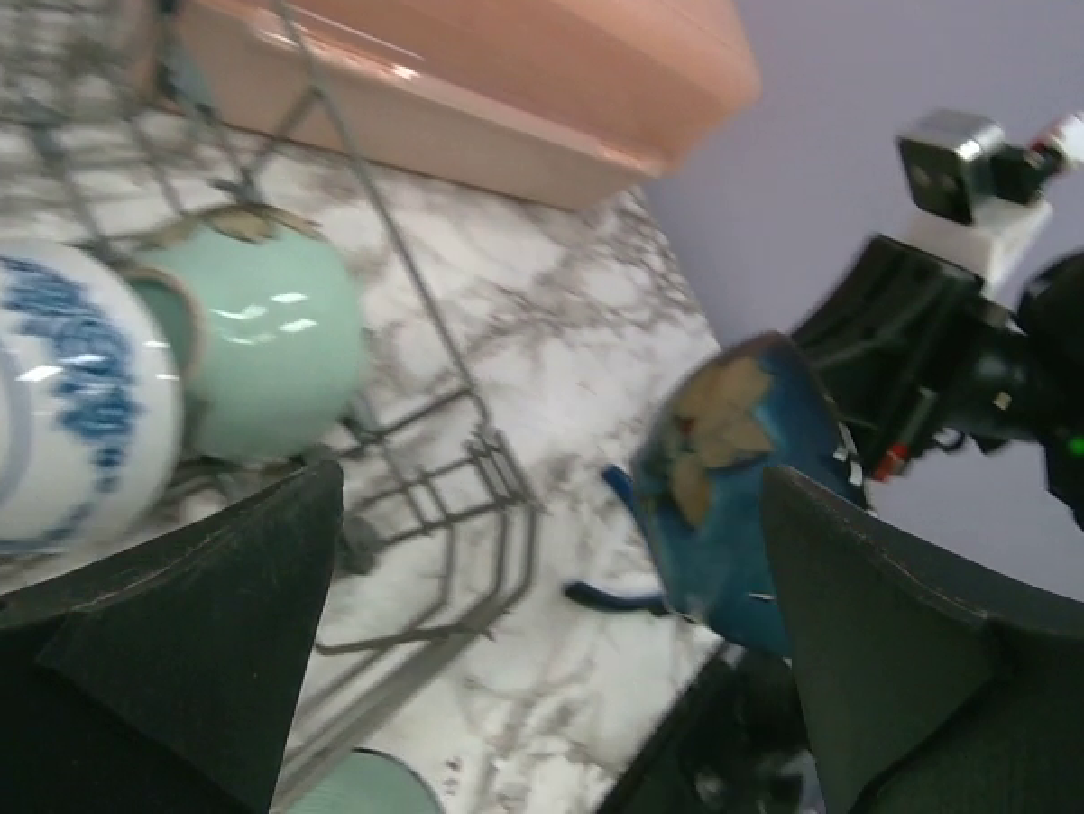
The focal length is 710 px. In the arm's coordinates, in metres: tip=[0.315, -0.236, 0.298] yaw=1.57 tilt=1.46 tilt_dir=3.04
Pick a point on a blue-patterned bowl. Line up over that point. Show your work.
Blue-patterned bowl: at (753, 412)
Where the gripper would land: (148, 660)
Offset right in the image ≈ 0.089 m
Offset up in the image ≈ 0.052 m
Image right, in the arm's axes = (cos(yaw), sin(yaw)) = (cos(1.57), sin(1.57)) = (0.001, 1.000)
Image up, in the arm's axes = (-sin(yaw), cos(yaw)) = (-1.000, 0.001)
Move = offset right × image right + offset up × image up = 0.089 × (0.001, 1.000) + 0.052 × (-1.000, 0.001) = (-0.052, 0.089) m
New position = tip + move = (0.315, -0.236) + (-0.052, 0.089) = (0.263, -0.147) m
Distance to move = √((-0.052)² + 0.089²) = 0.103 m
Lined up already (within 0.02 m)? 0.103 ≥ 0.02, so no
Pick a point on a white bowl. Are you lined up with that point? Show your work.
White bowl: at (89, 379)
Where the gripper would land: (148, 660)
Offset right in the image ≈ -0.074 m
Offset up in the image ≈ 0.061 m
Image right, in the arm's axes = (cos(yaw), sin(yaw)) = (cos(1.57), sin(1.57)) = (0.001, 1.000)
Image up, in the arm's axes = (-sin(yaw), cos(yaw)) = (-1.000, 0.001)
Move = offset right × image right + offset up × image up = -0.074 × (0.001, 1.000) + 0.061 × (-1.000, 0.001) = (-0.061, -0.074) m
New position = tip + move = (0.315, -0.236) + (-0.061, -0.074) = (0.254, -0.310) m
Distance to move = √((-0.061)² + (-0.074)²) = 0.096 m
Lined up (within 0.02 m)? 0.096 ≥ 0.02, so no
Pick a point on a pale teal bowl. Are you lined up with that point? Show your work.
Pale teal bowl: at (253, 298)
Where the gripper would land: (148, 660)
Offset right in the image ≈ -0.033 m (measured parallel to the ground, though from here the point appears right of the landing spot)
Offset up in the image ≈ 0.116 m
Image right, in the arm's axes = (cos(yaw), sin(yaw)) = (cos(1.57), sin(1.57)) = (0.001, 1.000)
Image up, in the arm's axes = (-sin(yaw), cos(yaw)) = (-1.000, 0.001)
Move = offset right × image right + offset up × image up = -0.033 × (0.001, 1.000) + 0.116 × (-1.000, 0.001) = (-0.116, -0.033) m
New position = tip + move = (0.315, -0.236) + (-0.116, -0.033) = (0.199, -0.269) m
Distance to move = √((-0.116)² + (-0.033)²) = 0.121 m
Lined up (within 0.02 m)? 0.121 ≥ 0.02, so no
